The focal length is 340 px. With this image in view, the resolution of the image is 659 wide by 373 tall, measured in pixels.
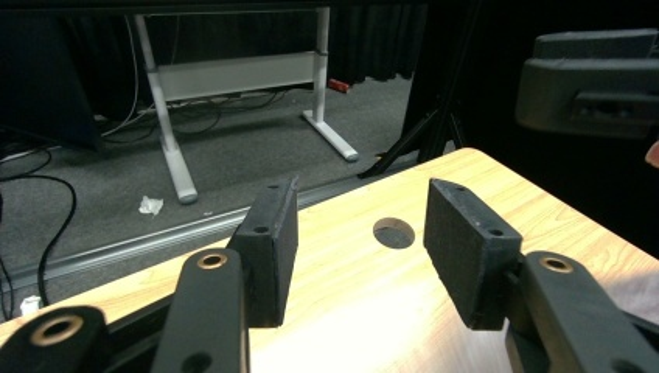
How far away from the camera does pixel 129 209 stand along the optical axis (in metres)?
1.251

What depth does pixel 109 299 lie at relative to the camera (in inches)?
12.08

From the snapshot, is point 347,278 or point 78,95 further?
point 78,95

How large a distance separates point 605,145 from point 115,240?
159.3 centimetres

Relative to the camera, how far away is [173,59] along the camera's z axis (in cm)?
157.5

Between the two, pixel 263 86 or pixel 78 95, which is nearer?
pixel 78 95

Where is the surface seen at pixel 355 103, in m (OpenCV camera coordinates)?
(0.158, -0.523, 2.114)

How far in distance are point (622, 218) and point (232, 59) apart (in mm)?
1533

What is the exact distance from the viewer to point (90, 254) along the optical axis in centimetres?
107.4

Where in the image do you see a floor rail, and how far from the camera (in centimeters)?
(140, 247), 111.4 centimeters

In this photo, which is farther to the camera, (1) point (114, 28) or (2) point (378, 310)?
(1) point (114, 28)

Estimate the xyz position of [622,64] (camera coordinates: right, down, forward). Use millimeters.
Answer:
(93, -39, 106)

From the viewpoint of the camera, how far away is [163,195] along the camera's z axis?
132.5 cm

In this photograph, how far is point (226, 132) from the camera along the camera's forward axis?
5.605 ft

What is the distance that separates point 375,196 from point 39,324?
1.342 feet

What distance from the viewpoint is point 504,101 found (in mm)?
1302

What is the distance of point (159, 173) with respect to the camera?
1.423 m

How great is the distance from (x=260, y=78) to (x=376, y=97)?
0.901m
